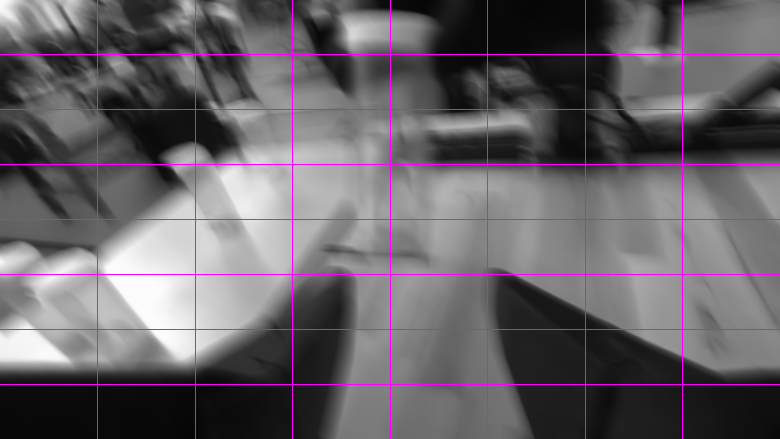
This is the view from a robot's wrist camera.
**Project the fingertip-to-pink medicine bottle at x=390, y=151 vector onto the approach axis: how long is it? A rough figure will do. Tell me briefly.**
The pink medicine bottle at x=390, y=151 is 25 mm ahead.

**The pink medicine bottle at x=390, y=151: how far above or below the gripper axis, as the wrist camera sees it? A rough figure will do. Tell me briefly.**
Moving 34 mm up aligns it.

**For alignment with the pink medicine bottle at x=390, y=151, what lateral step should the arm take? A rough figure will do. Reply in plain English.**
11 mm to the left to line up with the pink medicine bottle at x=390, y=151.

